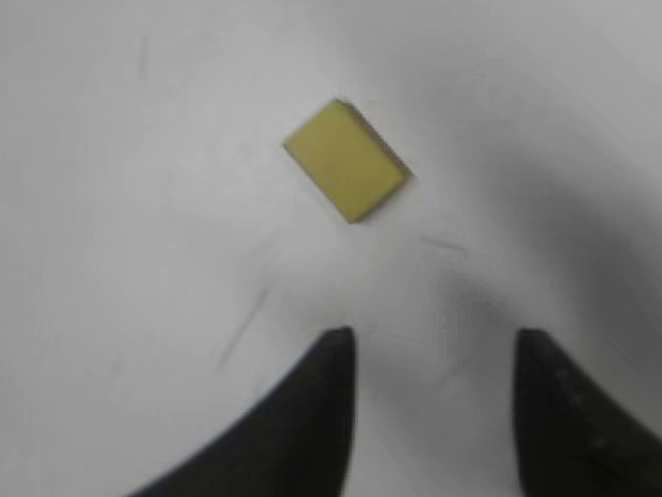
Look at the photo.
> what is distance of the yellow eraser located at <348, 160> to the camera
I need it in cm. Format: JSON
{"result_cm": 18.5}
> Find the true width of the yellow eraser located at <348, 160>. I need it in cm. Format: JSON
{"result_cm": 3.2}
> What's the camera depth reading for the white desk located at <631, 69>, in cm? Format: JSON
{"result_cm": 19.5}
